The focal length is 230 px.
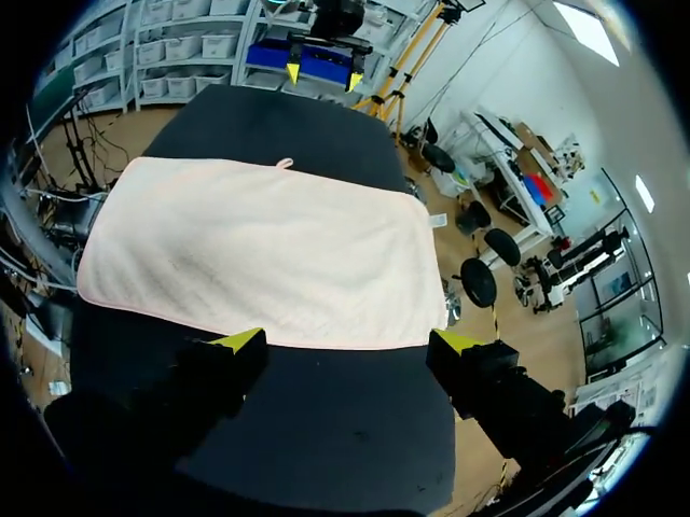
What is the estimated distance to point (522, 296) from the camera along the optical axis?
5.798 feet

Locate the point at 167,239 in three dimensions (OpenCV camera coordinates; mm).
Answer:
(-297, -27, 281)

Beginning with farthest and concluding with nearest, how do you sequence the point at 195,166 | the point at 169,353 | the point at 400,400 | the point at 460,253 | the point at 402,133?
the point at 402,133 > the point at 460,253 > the point at 195,166 > the point at 400,400 > the point at 169,353

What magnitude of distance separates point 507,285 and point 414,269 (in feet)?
6.267

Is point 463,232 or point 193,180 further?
point 463,232

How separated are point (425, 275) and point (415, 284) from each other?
37mm

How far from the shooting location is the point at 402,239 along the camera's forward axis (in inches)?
18.15

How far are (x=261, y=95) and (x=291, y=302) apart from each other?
0.671m

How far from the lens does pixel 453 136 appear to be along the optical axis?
2051 mm

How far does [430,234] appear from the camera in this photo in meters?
0.494

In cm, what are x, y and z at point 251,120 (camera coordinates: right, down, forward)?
(-26.1, -36.1, 48.3)

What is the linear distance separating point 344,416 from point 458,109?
2.571m

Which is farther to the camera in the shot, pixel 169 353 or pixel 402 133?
pixel 402 133

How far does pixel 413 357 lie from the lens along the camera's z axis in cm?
34.7

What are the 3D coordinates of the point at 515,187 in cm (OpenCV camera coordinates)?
(117.7, -48.6, 124.8)

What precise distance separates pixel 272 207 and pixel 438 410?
0.473 metres

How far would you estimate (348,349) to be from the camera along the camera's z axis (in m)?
0.317

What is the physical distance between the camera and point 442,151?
1424 mm

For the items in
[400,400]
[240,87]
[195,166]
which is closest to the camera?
[400,400]

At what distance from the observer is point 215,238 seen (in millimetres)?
318

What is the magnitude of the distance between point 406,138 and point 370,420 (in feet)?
8.006

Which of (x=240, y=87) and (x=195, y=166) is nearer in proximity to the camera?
(x=195, y=166)

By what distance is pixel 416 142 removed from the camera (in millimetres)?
2063
